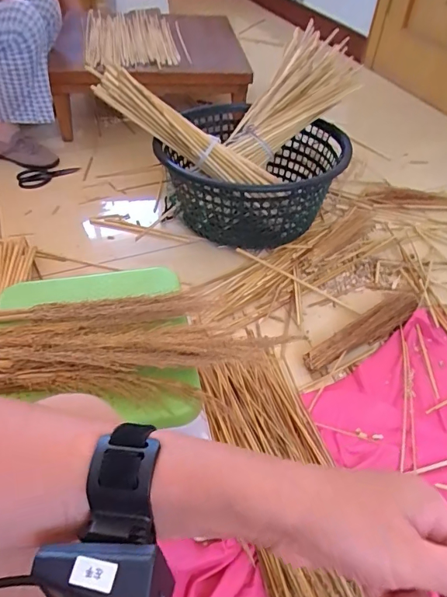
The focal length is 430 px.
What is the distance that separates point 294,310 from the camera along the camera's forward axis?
3.312ft

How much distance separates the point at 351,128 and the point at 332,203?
0.45 m

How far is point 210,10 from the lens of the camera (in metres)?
2.37

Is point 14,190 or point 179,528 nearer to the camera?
point 179,528

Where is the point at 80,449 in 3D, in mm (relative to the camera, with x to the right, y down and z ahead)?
(-80, 85, 242)

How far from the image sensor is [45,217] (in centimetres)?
120.0

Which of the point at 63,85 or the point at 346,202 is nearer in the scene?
the point at 346,202

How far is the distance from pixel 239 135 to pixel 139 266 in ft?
1.50

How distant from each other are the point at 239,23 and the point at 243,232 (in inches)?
72.14

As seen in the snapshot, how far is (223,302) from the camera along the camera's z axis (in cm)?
100.9

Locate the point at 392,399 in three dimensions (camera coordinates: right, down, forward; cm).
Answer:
(32.6, 19.6, 83.4)

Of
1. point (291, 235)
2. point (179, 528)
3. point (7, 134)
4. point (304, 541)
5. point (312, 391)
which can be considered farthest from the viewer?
point (7, 134)

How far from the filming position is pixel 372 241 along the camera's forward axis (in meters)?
1.18

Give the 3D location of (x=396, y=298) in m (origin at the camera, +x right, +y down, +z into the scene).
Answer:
(0.390, -0.001, 0.969)

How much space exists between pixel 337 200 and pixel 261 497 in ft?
3.98

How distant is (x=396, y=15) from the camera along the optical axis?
192.1 cm

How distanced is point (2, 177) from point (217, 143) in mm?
764

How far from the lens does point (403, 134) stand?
1.54 m

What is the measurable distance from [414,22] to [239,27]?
0.91 metres

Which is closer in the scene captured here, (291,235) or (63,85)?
(291,235)

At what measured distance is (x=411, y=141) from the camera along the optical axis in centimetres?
153.4

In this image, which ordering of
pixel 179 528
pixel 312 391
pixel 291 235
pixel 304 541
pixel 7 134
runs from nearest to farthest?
pixel 304 541, pixel 179 528, pixel 312 391, pixel 291 235, pixel 7 134

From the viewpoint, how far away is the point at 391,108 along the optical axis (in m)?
1.52
